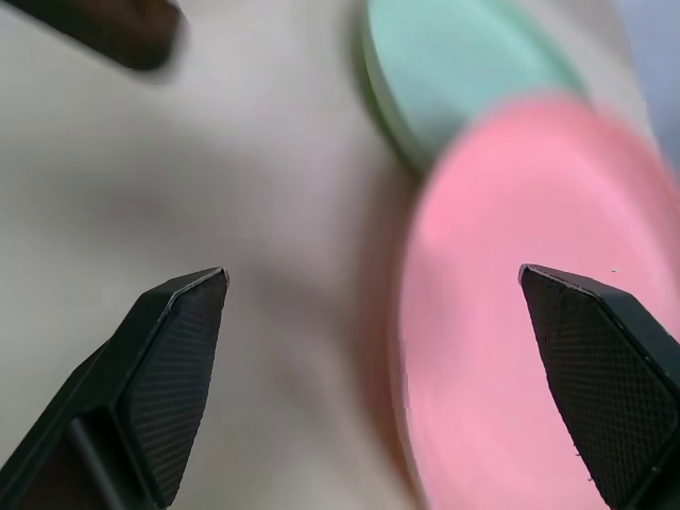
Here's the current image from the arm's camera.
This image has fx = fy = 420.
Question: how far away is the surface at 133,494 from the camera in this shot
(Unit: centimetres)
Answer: 6.2 centimetres.

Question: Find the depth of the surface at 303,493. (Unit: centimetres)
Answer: 12.4 centimetres.

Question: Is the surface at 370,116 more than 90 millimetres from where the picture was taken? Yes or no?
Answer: Yes.

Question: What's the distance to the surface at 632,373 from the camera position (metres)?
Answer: 0.065 metres.

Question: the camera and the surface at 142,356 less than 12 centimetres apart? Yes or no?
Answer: Yes.

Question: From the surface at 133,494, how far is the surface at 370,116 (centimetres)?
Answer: 18.6 centimetres.

